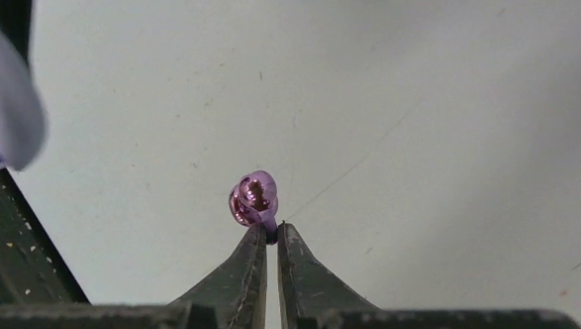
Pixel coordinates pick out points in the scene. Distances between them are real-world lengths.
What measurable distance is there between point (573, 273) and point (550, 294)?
29mm

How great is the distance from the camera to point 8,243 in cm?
36.9

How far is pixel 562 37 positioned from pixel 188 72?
1.161ft

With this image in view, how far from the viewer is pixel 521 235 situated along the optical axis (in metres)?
0.389

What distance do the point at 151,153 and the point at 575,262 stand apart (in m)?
0.396

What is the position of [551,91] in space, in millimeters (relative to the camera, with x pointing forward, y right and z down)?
(407, 243, -67)

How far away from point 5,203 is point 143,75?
17.1 cm

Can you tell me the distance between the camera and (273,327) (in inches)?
14.53

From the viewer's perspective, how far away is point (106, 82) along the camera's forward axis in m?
0.393

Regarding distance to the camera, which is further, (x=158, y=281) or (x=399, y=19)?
(x=399, y=19)

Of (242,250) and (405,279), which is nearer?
(242,250)

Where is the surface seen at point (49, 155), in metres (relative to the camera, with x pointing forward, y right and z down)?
(0.383, -0.223, -0.009)

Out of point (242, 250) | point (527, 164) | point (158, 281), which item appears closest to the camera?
point (242, 250)

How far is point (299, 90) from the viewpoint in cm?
39.8

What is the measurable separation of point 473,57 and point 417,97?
2.61 inches

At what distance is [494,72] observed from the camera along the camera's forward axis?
0.407 m

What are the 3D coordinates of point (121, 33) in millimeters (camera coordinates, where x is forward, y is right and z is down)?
(400, -160, -124)

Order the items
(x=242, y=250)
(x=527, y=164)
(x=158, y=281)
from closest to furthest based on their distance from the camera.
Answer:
(x=242, y=250) → (x=158, y=281) → (x=527, y=164)

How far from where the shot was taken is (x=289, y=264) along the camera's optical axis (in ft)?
0.336

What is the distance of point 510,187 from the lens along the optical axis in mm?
394

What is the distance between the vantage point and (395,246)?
38.3 cm

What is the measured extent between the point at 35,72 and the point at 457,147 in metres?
0.400

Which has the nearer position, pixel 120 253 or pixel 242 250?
pixel 242 250
